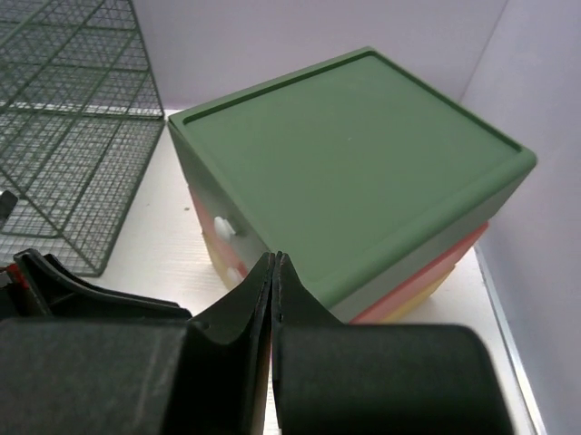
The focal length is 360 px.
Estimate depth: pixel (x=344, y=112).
around 275 millimeters
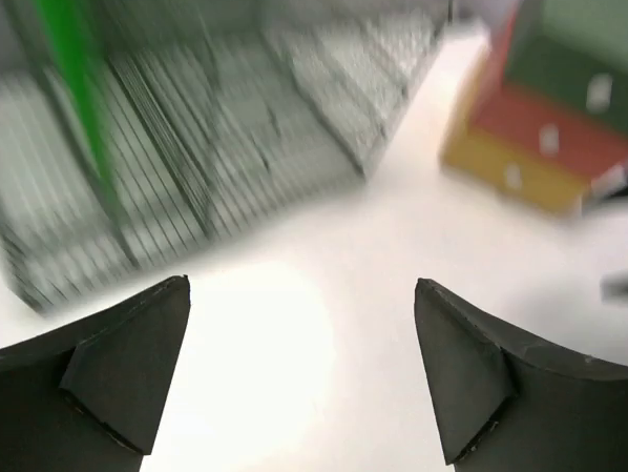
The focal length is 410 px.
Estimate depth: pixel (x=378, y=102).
around 613 millimeters
